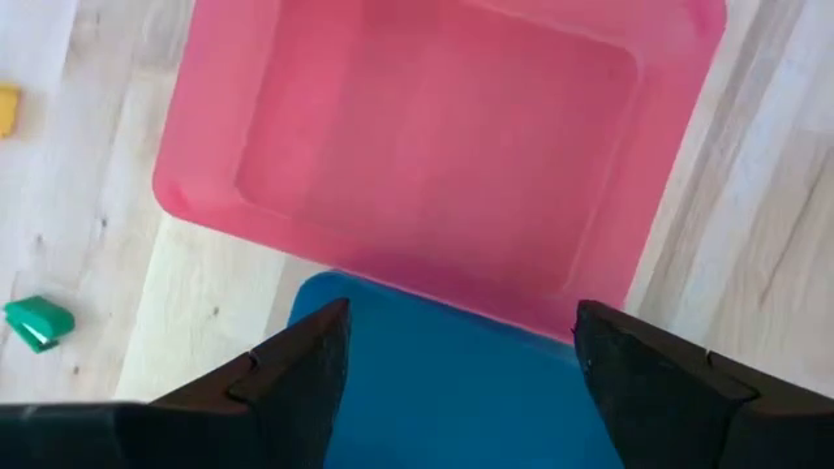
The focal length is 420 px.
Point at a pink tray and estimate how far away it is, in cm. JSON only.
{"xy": [424, 141], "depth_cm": 27.7}
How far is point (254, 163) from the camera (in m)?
0.284
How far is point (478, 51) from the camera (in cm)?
26.9
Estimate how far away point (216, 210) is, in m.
0.262
